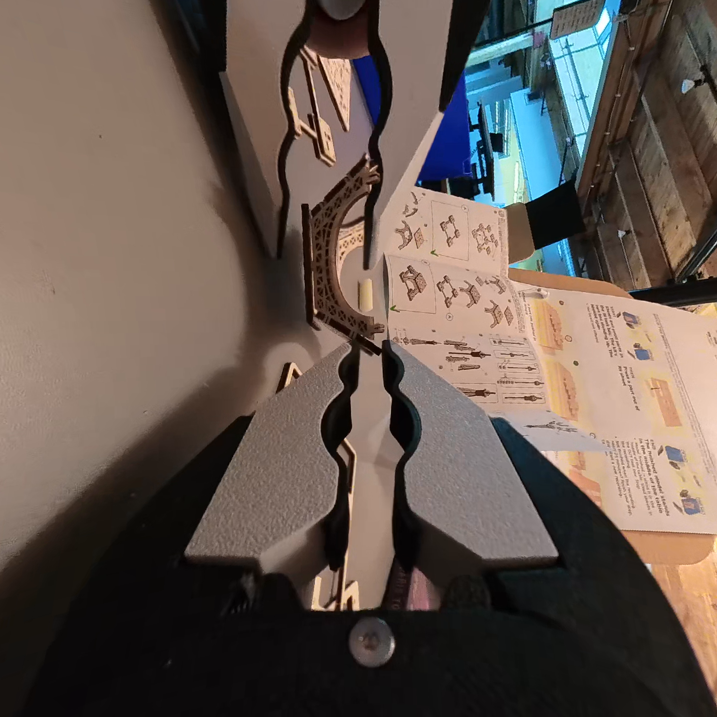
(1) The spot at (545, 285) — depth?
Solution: It's roughly 48.5 cm from the lens.
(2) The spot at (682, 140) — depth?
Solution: It's roughly 445.2 cm from the lens.
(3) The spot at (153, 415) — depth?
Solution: It's roughly 10.2 cm from the lens.
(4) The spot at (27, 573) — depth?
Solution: It's roughly 7.0 cm from the lens.
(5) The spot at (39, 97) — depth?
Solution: It's roughly 8.8 cm from the lens.
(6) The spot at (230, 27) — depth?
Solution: It's roughly 13.1 cm from the lens.
